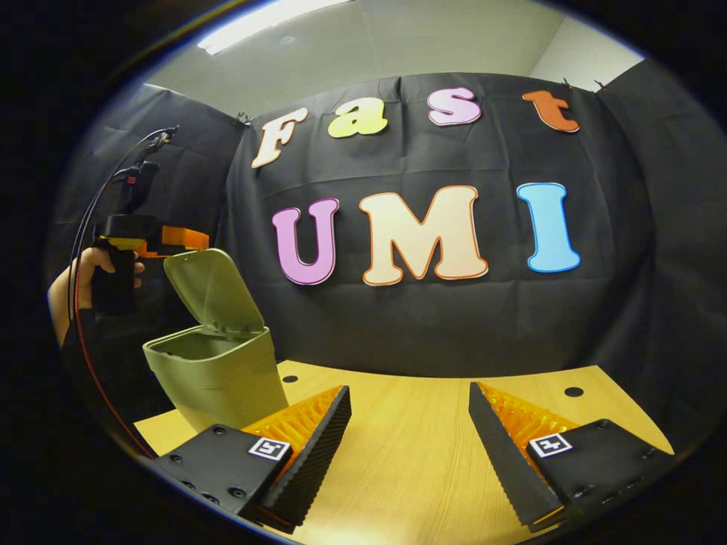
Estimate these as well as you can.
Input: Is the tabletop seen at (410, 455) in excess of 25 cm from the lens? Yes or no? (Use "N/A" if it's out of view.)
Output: Yes
